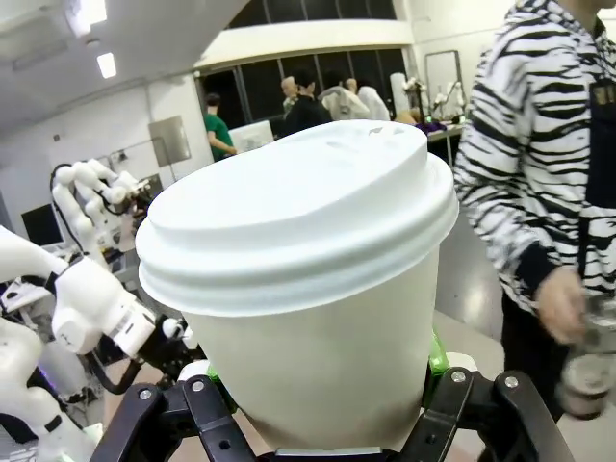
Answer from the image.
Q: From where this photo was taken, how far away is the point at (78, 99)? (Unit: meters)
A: 4.66 meters.
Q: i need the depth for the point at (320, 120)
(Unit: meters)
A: 2.95 meters.
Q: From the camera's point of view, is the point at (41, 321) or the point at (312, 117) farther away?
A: The point at (312, 117).
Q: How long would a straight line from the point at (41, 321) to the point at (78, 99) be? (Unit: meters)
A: 4.53 meters.
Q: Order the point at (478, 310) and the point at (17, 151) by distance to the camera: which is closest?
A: The point at (478, 310).
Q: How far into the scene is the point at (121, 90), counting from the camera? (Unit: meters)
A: 5.07 meters.
